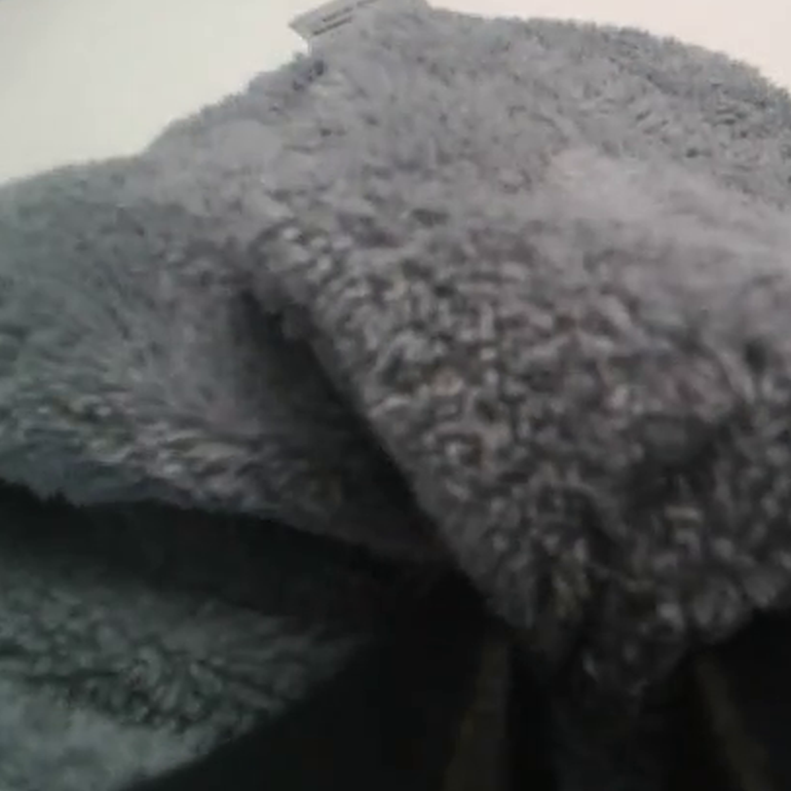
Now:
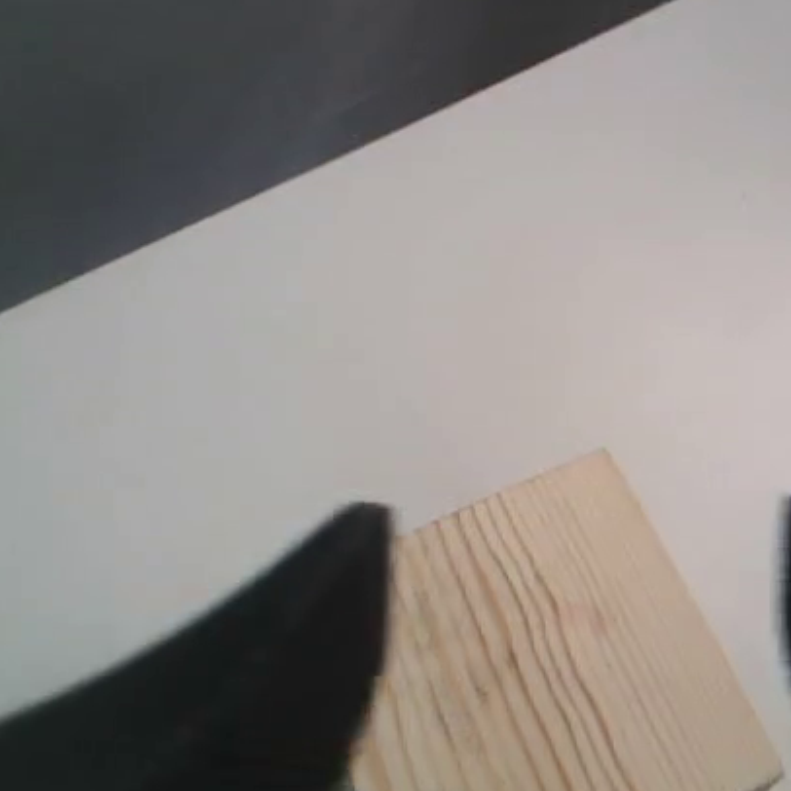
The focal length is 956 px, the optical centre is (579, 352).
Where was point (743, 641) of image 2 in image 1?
out of view
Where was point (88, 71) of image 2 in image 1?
out of view
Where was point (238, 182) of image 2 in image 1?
out of view
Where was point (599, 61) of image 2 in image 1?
out of view
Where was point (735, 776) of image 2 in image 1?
out of view
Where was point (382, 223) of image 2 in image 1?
out of view
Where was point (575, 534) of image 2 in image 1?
out of view
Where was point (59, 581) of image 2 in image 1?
out of view
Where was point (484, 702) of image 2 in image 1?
out of view
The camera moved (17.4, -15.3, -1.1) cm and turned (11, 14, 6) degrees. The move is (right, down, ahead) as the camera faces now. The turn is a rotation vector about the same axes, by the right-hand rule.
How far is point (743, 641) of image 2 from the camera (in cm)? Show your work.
Match in image 1: out of view, so can't triangulate
Depth by eye: about 28.1 cm
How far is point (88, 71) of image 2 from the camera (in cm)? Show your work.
Match in image 1: out of view, so can't triangulate
Depth by eye: about 78.4 cm
